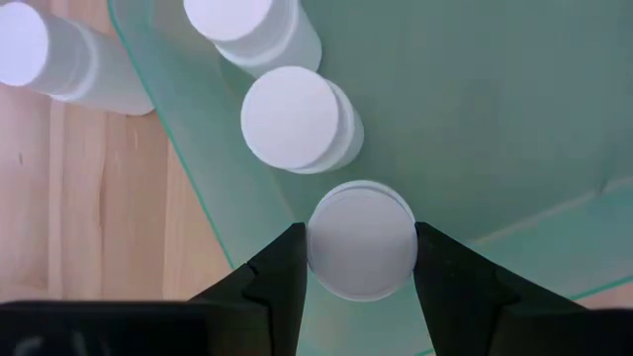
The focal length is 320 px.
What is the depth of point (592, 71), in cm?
15.1
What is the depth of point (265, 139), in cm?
10.9
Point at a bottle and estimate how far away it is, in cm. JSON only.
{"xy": [62, 60], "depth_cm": 13.7}
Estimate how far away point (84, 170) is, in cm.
20.7
